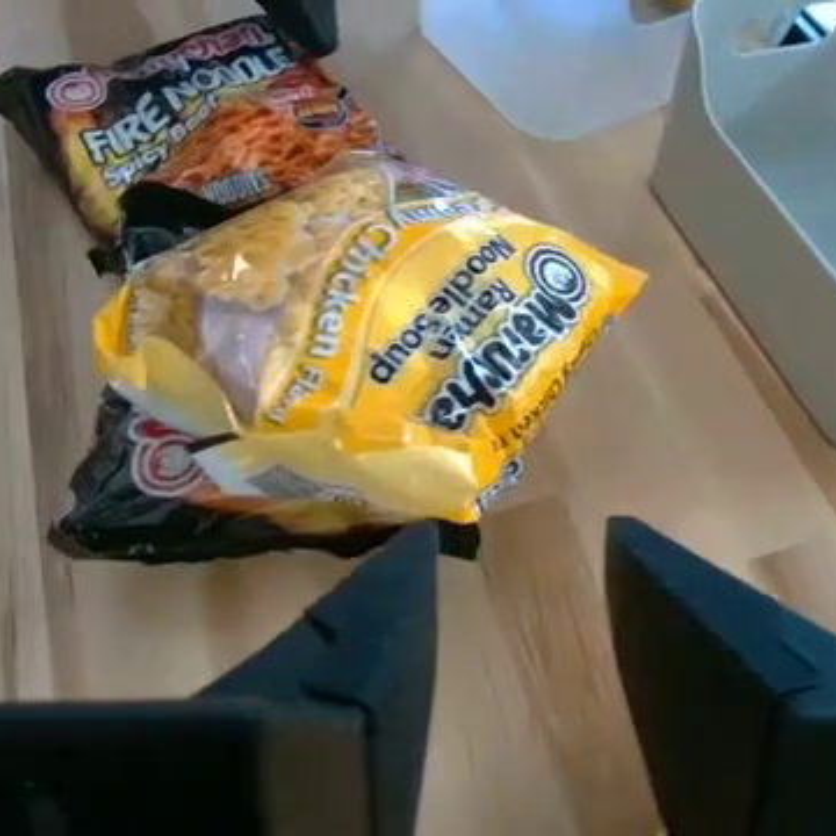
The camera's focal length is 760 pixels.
Turn the picture a quarter turn counterclockwise: would the dark Maruchan noodle packet @ (x=207, y=119) be below or above the yellow packet @ (x=363, y=333)?
Below
To stop the yellow packet @ (x=363, y=333) from being pushed sideways into the dark Maruchan noodle packet @ (x=207, y=119), which side of the yellow packet @ (x=363, y=333) should a stopper go on, right or left, as the camera sees it?
Left
